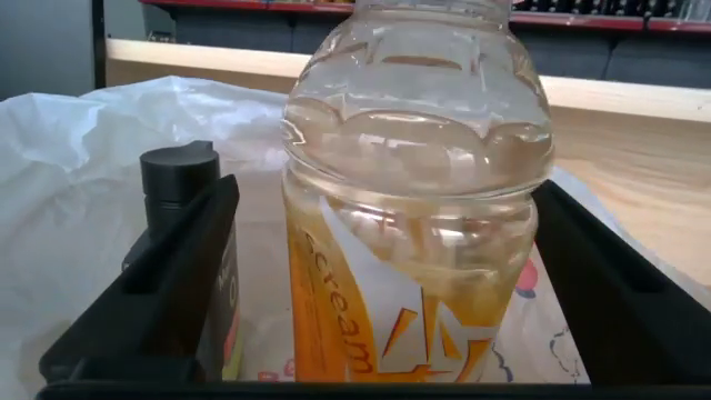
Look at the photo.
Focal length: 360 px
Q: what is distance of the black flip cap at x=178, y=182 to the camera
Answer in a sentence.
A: In this image, the depth of the black flip cap at x=178, y=182 is roughly 154 millimetres.
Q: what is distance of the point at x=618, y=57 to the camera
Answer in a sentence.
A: In this image, the depth of the point at x=618, y=57 is roughly 1547 millimetres.
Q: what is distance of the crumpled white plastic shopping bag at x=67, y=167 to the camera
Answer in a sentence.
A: In this image, the depth of the crumpled white plastic shopping bag at x=67, y=167 is roughly 174 millimetres.
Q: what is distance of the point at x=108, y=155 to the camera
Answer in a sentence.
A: In this image, the depth of the point at x=108, y=155 is roughly 183 millimetres.
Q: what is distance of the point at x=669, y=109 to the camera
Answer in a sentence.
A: In this image, the depth of the point at x=669, y=109 is roughly 232 millimetres.
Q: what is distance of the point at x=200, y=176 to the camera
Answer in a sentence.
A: In this image, the depth of the point at x=200, y=176 is roughly 156 millimetres.
